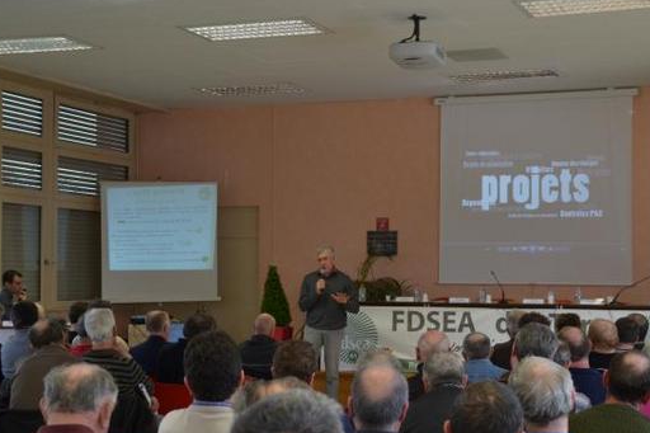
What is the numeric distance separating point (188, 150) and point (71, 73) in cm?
242

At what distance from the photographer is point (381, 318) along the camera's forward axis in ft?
30.4

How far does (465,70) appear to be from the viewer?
9454 millimetres

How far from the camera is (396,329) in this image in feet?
30.1

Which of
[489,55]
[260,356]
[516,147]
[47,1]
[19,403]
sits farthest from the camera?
[516,147]

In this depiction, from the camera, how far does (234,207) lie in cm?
1194

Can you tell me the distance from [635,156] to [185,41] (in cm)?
483

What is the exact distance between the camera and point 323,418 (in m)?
1.76

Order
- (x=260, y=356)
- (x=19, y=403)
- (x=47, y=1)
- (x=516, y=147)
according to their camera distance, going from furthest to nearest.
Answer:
(x=516, y=147) → (x=47, y=1) → (x=260, y=356) → (x=19, y=403)

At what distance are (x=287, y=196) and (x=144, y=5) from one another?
4576 mm

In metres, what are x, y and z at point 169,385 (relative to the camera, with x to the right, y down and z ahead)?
(-0.86, 0.93, 5.33)

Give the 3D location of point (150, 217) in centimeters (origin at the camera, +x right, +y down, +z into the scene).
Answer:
(-205, 2, 1145)

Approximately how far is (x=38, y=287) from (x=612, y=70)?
6.54m

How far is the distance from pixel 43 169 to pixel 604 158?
615 centimetres

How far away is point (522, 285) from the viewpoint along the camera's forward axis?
34.3 ft

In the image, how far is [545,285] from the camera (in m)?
10.4

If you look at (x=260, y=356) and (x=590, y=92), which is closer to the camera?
(x=260, y=356)

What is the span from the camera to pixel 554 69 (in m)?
9.32

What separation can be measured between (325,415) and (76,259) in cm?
1009

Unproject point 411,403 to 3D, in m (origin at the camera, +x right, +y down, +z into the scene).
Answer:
(0.36, 0.77, 3.94)

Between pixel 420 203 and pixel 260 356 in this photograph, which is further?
pixel 420 203

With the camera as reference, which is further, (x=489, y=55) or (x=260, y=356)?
(x=489, y=55)

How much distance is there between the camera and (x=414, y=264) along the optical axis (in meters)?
10.9
